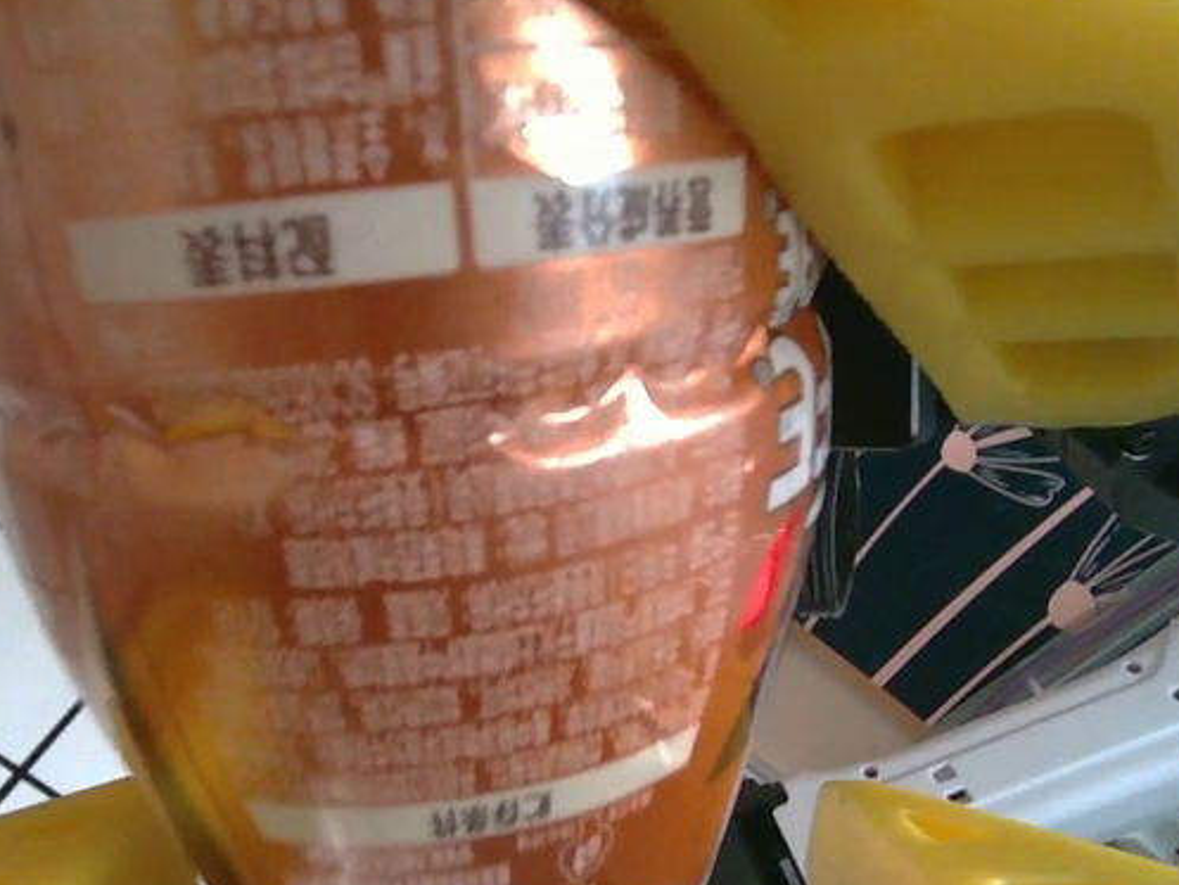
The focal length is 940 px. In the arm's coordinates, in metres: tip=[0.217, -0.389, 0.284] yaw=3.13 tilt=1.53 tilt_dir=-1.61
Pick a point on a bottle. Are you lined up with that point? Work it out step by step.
Bottle: pixel (375, 288)
Where the gripper would land if it went straight down: (502, 823)
Gap right in the image ≈ -0.042 m
Gap up in the image ≈ -0.023 m (measured parallel to the ground, though from here the point appears above the landing spot)
Image right, in the arm's axes = (cos(yaw), sin(yaw)) = (cos(3.13), sin(3.13)) = (-1.000, 0.012)
Image up, in the arm's axes = (-sin(yaw), cos(yaw)) = (-0.012, -1.000)
Move = gap right · image right + gap up · image up = -0.042 · (-1.000, 0.012) + (-0.023) · (-0.012, -1.000) = (0.042, 0.022) m
Target = tip + move = (0.217, -0.389) + (0.042, 0.022) = (0.259, -0.367) m
Distance to move = √(0.042² + 0.022²) = 0.047 m
Lined up (within 0.02 m)? 0.047 ≥ 0.02, so no
